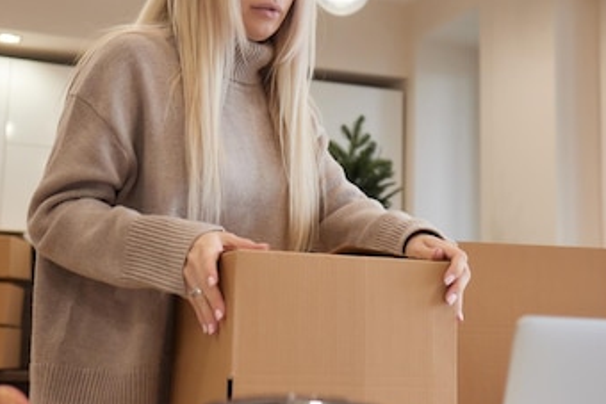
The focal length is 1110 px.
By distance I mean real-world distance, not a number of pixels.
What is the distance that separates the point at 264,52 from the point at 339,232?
0.76 feet

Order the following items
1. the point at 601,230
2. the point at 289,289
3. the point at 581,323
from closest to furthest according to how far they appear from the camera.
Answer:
the point at 581,323 < the point at 289,289 < the point at 601,230

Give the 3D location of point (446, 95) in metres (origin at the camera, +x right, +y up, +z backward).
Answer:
(0.59, 0.44, -4.55)

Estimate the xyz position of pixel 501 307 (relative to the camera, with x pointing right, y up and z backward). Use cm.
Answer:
(24, -13, -132)

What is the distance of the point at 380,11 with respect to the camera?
4.55 metres

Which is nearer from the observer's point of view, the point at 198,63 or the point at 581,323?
the point at 581,323

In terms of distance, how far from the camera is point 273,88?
133 centimetres

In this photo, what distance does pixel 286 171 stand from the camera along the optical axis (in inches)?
50.8

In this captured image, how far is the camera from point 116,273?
3.45 feet

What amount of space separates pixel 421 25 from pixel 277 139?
3.30 meters

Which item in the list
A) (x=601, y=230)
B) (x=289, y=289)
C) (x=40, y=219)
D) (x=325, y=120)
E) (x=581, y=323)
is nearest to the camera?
(x=581, y=323)

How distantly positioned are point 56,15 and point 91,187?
3.00 m

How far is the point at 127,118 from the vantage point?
46.3 inches

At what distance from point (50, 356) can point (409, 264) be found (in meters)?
0.41

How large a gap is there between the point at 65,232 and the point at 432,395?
1.31ft

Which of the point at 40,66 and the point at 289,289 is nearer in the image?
the point at 289,289

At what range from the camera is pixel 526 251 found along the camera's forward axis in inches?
52.3

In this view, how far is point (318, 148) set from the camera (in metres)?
1.37

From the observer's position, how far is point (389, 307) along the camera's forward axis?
39.1 inches

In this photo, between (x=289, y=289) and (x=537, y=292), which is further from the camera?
(x=537, y=292)

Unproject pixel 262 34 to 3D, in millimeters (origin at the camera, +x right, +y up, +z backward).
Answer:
(-47, 195, -1284)

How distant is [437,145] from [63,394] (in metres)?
3.46

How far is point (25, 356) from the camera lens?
4116 millimetres
